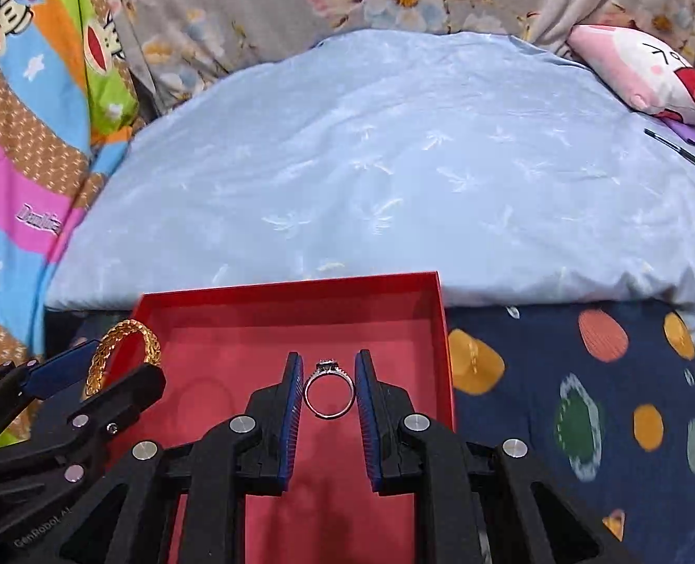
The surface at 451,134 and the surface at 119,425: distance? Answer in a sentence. I get 40.7 cm.
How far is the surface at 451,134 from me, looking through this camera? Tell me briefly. 34.8 cm, roughly.
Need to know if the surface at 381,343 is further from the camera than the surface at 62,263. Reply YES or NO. NO
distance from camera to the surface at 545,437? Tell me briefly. 15.4 cm from the camera.
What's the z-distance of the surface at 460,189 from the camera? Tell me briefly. Approximately 27.4 cm.
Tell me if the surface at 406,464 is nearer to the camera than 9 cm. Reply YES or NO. YES
